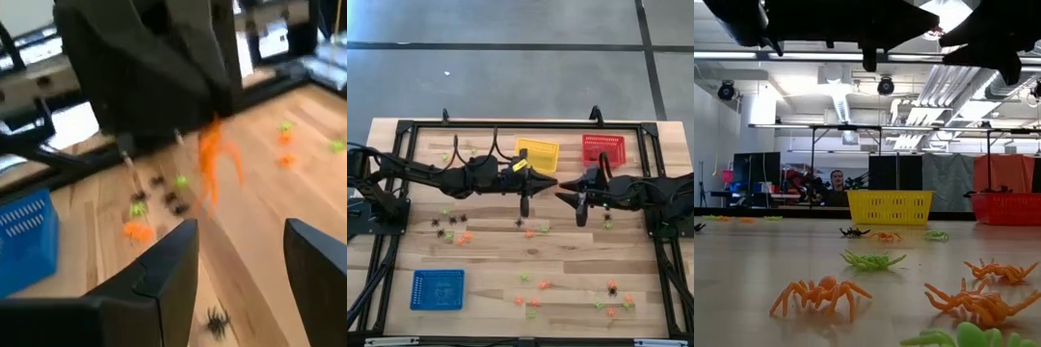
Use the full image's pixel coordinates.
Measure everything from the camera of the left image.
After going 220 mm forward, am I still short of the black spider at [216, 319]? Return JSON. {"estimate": false}
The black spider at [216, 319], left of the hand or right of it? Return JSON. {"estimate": "left"}
